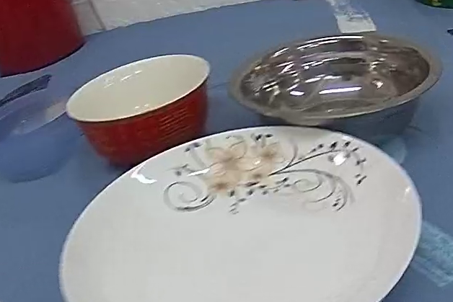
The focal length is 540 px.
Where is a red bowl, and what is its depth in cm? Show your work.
Pixel: (141, 120)
Endpoints: (84, 134), (206, 80)
Size in the image = sqrt((206 - 84)**2 + (134 - 80)**2) = 133 px
Physical size ~ 9.1 cm
Distance from the camera = focal length * physical size / size in the image = 540 * 9.1 / 133 = 36.9 cm
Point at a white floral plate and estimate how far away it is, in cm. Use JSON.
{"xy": [245, 247], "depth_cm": 29.1}
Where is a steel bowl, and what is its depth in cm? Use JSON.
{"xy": [358, 84], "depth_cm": 37.5}
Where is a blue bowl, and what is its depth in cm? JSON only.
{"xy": [25, 140], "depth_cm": 39.0}
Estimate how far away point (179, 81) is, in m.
0.411
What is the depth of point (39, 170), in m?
0.413
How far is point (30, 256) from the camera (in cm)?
33.4
